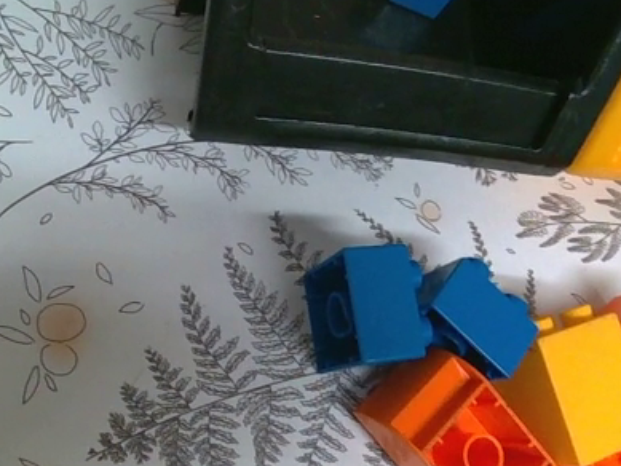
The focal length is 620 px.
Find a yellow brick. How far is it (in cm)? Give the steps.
Location: (575, 391)
Edge pixels: (545, 320), (598, 460)
Size in pixels = sqrt((598 - 545)**2 + (460 - 320)**2) = 150 px
Real size ~ 4.2 cm
Distance = focal length * real size / size in pixels = 620 * 4.2 / 150 = 17.4 cm
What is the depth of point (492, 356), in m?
0.172
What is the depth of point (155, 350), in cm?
17.7
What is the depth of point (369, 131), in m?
0.173
